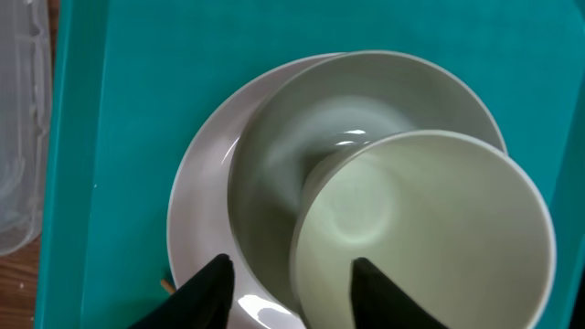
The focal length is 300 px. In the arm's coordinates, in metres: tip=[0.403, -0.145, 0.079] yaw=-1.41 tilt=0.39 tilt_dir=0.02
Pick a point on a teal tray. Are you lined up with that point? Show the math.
Teal tray: at (157, 58)
Spot straight below the gripper: (284, 220)
Error right in the image ~ -0.072 m
Error up in the image ~ 0.088 m
Image right, in the arm's axes = (cos(yaw), sin(yaw)) = (cos(-1.41), sin(-1.41)) = (0.160, -0.987)
Image up, in the arm's axes = (-sin(yaw), cos(yaw)) = (0.987, 0.160)
Move = error right * image right + error up * image up = -0.072 * (0.160, -0.987) + 0.088 * (0.987, 0.160) = (0.075, 0.085) m
Goal = tip + move = (0.403, -0.145) + (0.075, 0.085) = (0.478, -0.060) m
Length of the move = sqrt(0.075**2 + 0.085**2) = 0.113 m
Lined up (within 0.02 m)? 0.113 >= 0.02, so no
